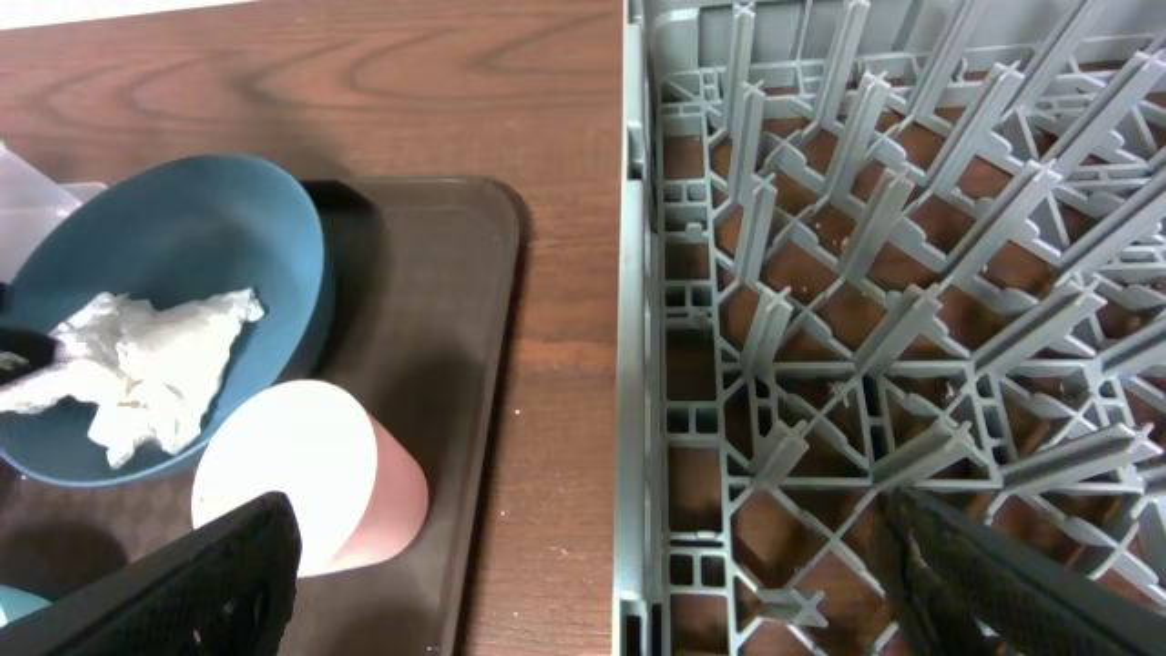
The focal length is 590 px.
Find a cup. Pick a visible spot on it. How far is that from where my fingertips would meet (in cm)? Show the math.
Where the fingertips would meet: at (576, 542), depth ≈ 9.5 cm
Cup: at (301, 445), depth ≈ 23.0 cm
Forward = object depth − fingertip depth = 23.0 − 9.5 = 13.5 cm
Right of the fingertips ≈ -10.8 cm
Down from the fingertips ≈ 1.2 cm
Total distance = √(forward² + right² + down²) = √(13.5² + (-10.8)² + 1.2²) = 17.3 cm
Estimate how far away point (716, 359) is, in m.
0.293
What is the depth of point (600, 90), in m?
0.407
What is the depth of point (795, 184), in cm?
34.3
